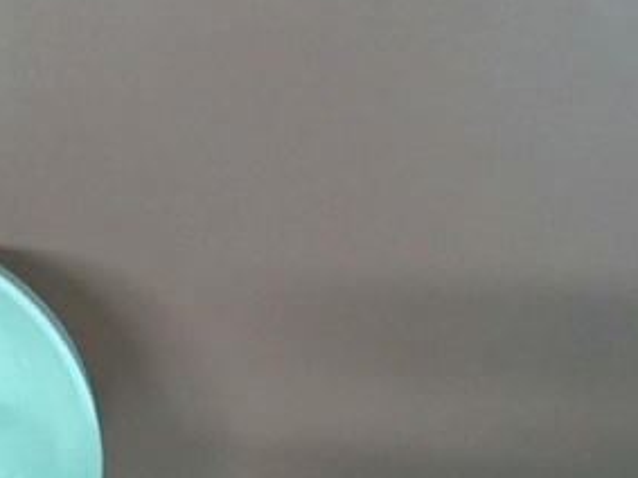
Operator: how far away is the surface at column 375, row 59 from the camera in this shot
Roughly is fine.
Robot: 0.29 meters
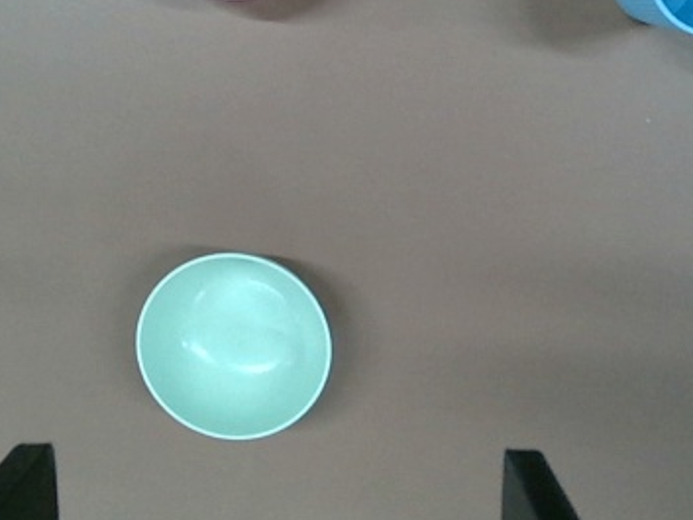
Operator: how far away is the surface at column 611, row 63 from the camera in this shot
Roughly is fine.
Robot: 0.52 meters
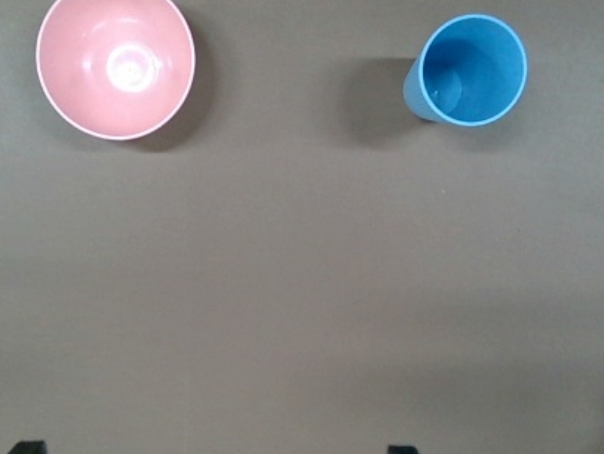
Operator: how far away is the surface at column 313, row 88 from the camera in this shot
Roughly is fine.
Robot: 0.55 meters
